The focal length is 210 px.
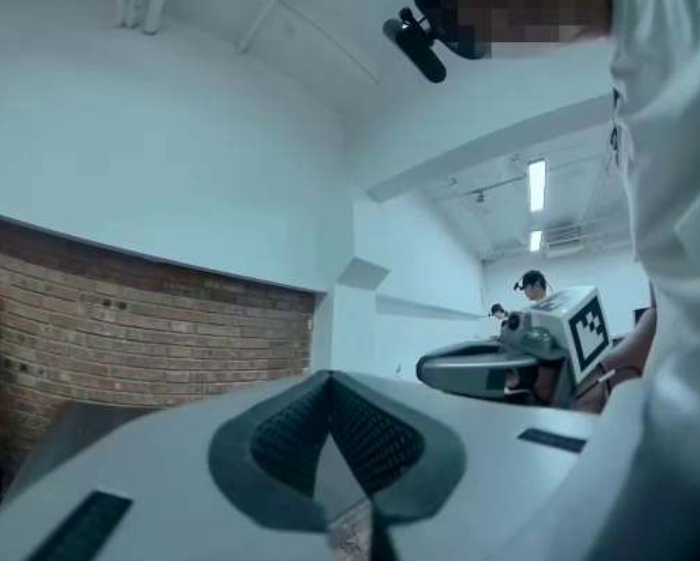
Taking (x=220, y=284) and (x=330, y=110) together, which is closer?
(x=220, y=284)

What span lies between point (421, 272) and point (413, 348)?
2.695 ft

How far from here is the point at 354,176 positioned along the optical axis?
1441 millimetres

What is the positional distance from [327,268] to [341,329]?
1.251 ft

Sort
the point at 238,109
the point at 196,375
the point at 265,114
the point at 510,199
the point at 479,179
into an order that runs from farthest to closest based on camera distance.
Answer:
the point at 510,199
the point at 479,179
the point at 265,114
the point at 238,109
the point at 196,375

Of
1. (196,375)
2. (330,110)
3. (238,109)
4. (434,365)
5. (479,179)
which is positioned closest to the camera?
(434,365)

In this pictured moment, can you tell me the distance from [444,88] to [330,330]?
5.566 feet

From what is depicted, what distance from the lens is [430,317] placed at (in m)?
2.639

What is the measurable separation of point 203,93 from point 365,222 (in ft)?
4.045

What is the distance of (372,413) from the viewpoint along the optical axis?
3.04 inches

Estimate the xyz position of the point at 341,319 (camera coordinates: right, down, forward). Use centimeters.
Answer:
(-4.9, 23.5, 127.8)

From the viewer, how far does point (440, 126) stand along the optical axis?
3.377 feet

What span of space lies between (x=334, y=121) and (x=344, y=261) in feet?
4.308

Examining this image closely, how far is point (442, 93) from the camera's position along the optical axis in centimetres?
102.2

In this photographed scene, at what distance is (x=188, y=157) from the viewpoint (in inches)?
28.40

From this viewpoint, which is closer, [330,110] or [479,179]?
[330,110]

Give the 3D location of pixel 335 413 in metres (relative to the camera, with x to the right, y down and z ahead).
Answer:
(-0.006, 0.068, 0.100)

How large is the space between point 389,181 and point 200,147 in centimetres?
109.4

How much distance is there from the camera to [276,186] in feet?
3.563

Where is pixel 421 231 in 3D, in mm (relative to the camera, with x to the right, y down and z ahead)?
(843, -556, 2400)

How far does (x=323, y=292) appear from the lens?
50.67 inches

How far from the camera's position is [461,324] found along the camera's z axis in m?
3.578

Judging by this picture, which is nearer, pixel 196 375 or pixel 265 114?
pixel 196 375
